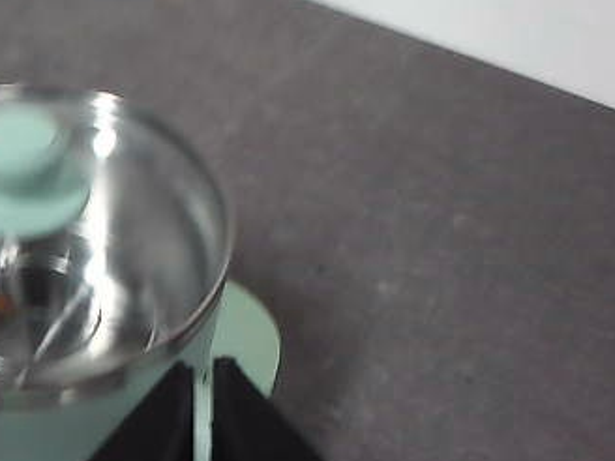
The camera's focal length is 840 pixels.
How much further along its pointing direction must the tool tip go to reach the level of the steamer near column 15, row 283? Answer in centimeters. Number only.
20.9
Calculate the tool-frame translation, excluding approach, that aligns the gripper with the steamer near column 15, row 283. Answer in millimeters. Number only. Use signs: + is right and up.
(-76, -93)
